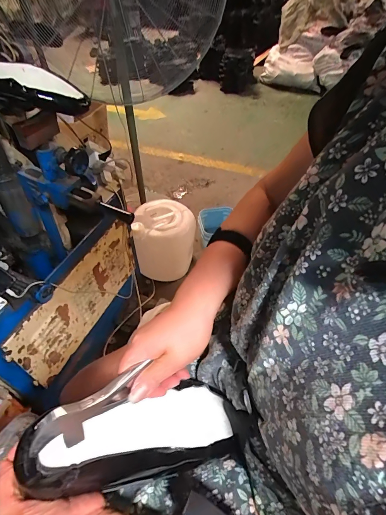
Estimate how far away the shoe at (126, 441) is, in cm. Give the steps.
Edges: (14, 462), (232, 425)
Real size parallel to the image plane: about 24.4 cm
Size in pixels = sqrt((232 - 14)^2 + (462 - 425)^2) = 221 px
Focal length: about 300 px
Depth = focal length * real size / size in pixels = 300 * 24.4 / 221 = 33.1 cm
